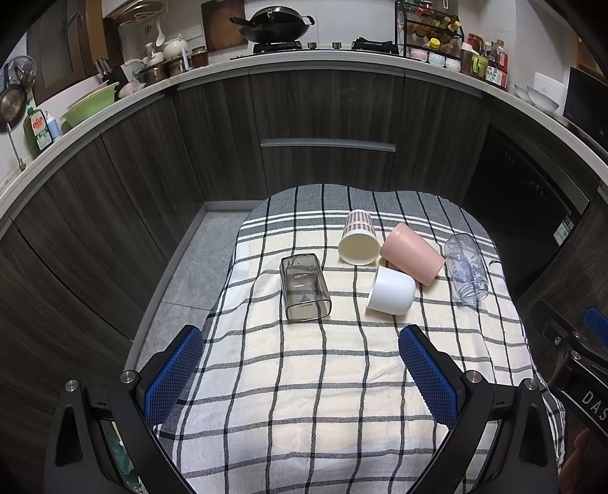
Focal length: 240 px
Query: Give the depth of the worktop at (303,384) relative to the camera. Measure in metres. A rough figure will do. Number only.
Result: 0.29
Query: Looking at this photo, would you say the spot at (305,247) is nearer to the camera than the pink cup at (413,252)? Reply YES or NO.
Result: NO
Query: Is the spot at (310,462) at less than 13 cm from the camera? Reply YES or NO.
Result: NO
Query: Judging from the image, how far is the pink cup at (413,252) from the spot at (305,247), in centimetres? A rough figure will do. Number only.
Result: 20
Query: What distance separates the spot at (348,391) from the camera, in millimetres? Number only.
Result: 276
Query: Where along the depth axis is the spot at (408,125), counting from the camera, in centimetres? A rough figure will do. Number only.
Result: 82
